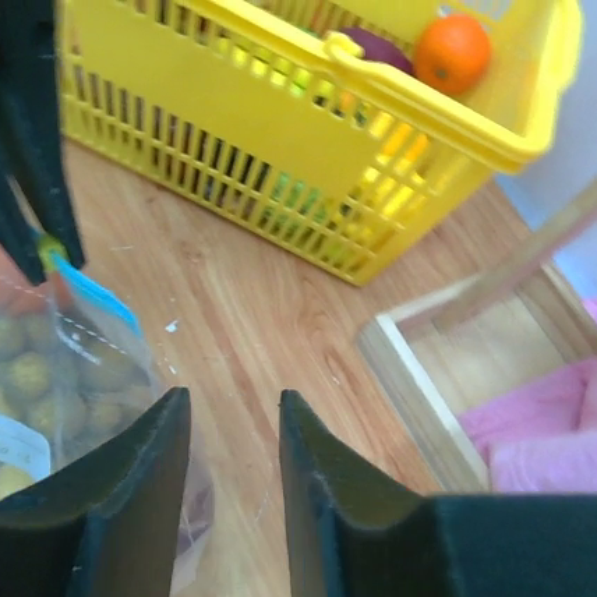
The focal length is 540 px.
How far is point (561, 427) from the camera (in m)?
0.53
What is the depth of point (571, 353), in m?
0.58
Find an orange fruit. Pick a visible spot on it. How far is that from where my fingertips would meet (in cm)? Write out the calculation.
Where the fingertips would meet: pixel (233, 402), depth ≈ 14.9 cm
Orange fruit: pixel (451, 59), depth ≈ 53.5 cm
Forward = object depth - fingertip depth = 53.5 - 14.9 = 38.6 cm
Right of the fingertips ≈ 20.0 cm
Down from the fingertips ≈ -29.0 cm
Distance = sqrt(forward^2 + right^2 + down^2) = sqrt(38.6^2 + 20.0^2 + (-29.0)^2) = 52.3 cm
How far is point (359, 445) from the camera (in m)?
0.48
